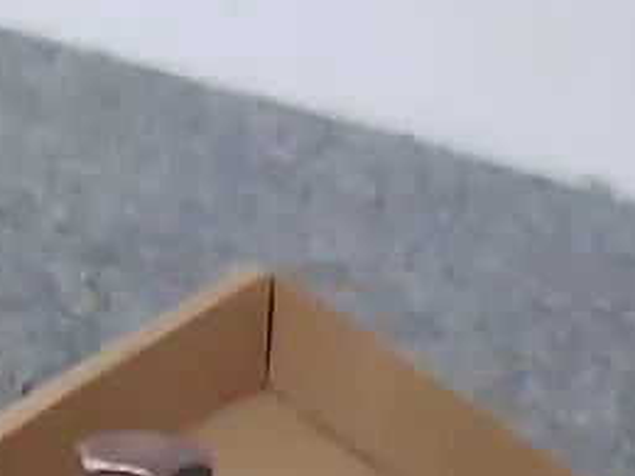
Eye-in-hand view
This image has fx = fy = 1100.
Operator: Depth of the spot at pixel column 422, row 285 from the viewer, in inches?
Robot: 13.6 inches
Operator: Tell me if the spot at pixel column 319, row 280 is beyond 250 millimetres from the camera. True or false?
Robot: true
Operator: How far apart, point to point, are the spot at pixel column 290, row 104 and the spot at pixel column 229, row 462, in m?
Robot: 0.173 metres
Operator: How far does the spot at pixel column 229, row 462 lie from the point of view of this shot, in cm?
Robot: 28.0 centimetres
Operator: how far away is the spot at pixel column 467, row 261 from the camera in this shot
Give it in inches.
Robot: 14.1 inches
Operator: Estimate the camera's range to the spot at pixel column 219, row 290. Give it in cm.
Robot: 27.4 centimetres
